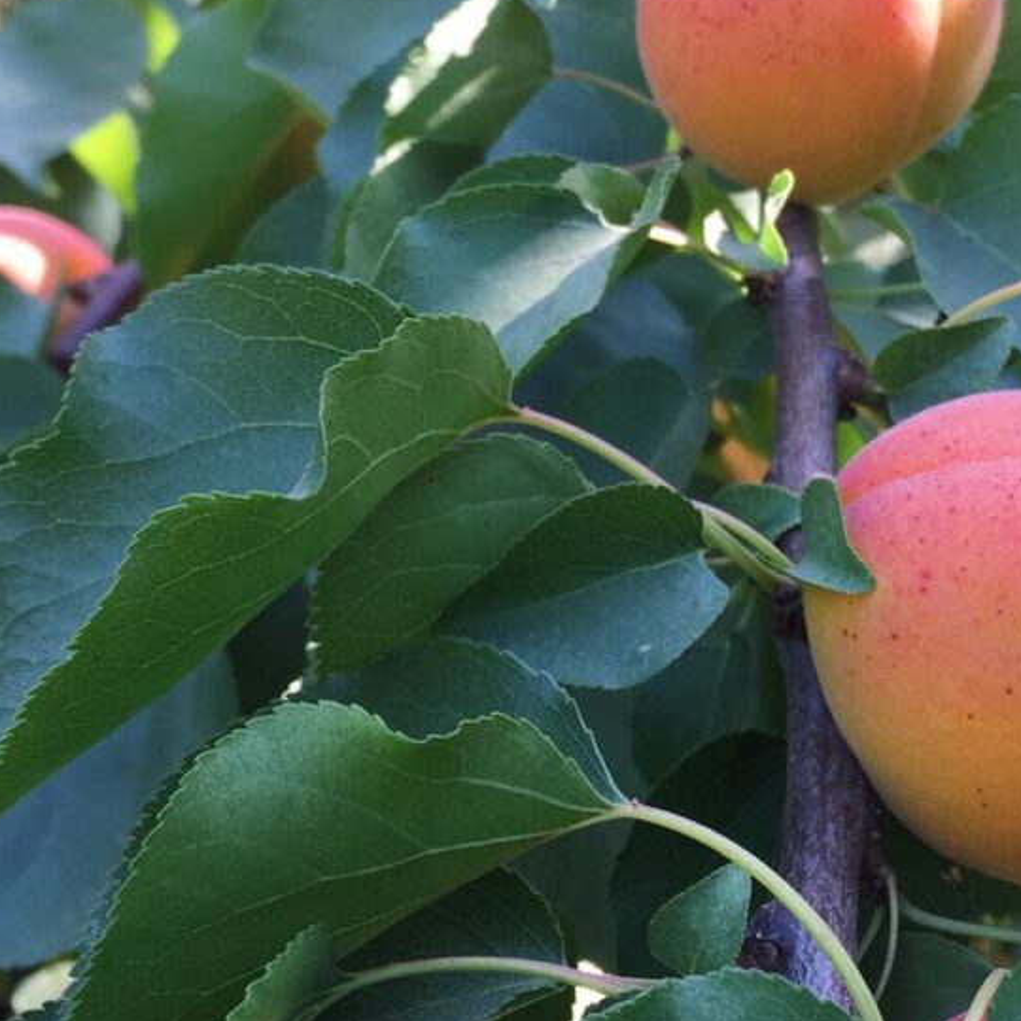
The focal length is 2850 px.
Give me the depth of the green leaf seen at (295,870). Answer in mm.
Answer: 254 millimetres
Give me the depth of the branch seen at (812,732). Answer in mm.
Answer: 297 millimetres
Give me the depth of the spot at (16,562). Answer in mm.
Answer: 291 millimetres
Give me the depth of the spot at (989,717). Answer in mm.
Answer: 267 millimetres
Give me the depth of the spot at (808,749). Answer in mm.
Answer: 296 millimetres
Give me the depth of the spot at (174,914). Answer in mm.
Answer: 252 millimetres
